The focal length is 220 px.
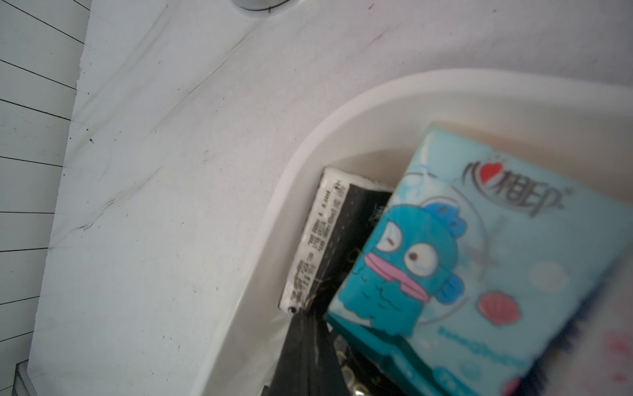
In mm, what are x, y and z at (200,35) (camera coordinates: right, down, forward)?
(-110, -155, 225)

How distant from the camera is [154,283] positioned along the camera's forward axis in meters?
0.222

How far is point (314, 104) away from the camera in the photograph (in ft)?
0.509

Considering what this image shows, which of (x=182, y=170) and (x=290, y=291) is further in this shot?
(x=182, y=170)

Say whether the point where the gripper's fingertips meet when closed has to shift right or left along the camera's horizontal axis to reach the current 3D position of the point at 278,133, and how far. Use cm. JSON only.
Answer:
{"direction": "left", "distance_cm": 2.4}

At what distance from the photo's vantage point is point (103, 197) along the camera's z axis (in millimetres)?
293

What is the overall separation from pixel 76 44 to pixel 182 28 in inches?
10.62

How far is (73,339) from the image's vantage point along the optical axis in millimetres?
296

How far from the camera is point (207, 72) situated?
8.45 inches

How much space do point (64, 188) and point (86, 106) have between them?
13.0 cm

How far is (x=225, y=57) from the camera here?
20.4cm

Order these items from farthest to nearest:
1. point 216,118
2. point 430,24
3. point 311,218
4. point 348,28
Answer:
1. point 216,118
2. point 348,28
3. point 430,24
4. point 311,218

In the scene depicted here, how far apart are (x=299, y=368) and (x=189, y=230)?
0.180 m

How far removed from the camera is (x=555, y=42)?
98 mm

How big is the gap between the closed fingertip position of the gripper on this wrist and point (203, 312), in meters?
0.134

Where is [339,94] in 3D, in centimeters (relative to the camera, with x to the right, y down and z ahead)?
(2.0, -6.4, 14.7)

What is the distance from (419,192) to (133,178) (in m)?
0.310

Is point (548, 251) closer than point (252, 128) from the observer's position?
Yes

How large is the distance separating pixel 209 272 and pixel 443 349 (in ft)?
0.575

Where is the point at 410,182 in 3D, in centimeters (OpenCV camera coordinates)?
(3.2, -0.4, 6.9)

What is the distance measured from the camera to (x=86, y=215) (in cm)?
31.3

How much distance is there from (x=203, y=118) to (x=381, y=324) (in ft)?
0.710

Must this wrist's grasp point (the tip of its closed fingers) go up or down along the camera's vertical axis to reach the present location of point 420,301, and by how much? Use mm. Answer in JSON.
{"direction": "up", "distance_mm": 22}

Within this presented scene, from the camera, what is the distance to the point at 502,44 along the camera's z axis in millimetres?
107

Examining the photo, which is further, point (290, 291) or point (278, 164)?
point (278, 164)

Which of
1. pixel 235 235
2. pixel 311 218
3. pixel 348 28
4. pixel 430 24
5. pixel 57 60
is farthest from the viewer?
pixel 57 60

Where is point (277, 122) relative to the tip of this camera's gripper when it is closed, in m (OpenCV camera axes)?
(-0.025, -0.104, 0.074)
